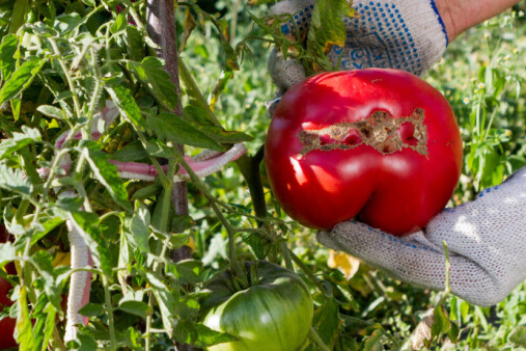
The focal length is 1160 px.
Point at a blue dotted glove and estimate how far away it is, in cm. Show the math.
Pixel: (374, 29)
Endpoints: (272, 54), (440, 19)
Size in the image = √((440 − 272)² + (54 − 19)²) = 172 px
Physical size ≈ 13.1 cm
Depth = focal length × physical size ÷ size in the image = 1160 × 13.1 ÷ 172 = 88.3 cm
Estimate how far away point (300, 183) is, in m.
0.727
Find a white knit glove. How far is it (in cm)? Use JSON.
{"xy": [486, 234], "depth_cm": 77.6}
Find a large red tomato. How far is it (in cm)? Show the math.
Pixel: (364, 150)
Endpoints: (265, 147), (460, 152)
Size in the image = √((460 − 265)² + (152 − 147)²) = 195 px
Physical size ≈ 12.4 cm
Depth = focal length × physical size ÷ size in the image = 1160 × 12.4 ÷ 195 = 73.8 cm
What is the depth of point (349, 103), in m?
0.724
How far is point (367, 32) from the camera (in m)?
0.885
